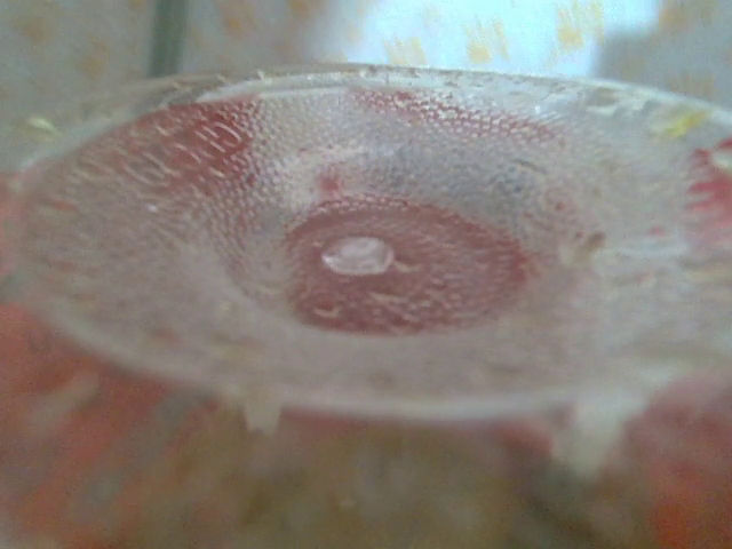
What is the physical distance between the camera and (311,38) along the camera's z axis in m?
0.553

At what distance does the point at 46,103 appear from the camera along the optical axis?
475 millimetres

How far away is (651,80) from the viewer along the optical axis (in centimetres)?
48.1

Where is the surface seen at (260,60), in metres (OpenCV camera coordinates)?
(-0.132, -0.284, 0.589)

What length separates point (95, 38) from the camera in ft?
1.612

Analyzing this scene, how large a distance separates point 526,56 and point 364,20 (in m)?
0.191

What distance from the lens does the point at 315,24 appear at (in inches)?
21.35

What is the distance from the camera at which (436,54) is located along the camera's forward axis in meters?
0.525

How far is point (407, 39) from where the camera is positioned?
524mm

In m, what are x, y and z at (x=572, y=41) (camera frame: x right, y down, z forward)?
(0.228, -0.252, 0.479)

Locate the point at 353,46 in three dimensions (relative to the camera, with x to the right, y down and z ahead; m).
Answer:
(-0.008, -0.279, 0.545)

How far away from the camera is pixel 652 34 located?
1.496 ft

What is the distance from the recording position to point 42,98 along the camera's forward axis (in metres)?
0.468
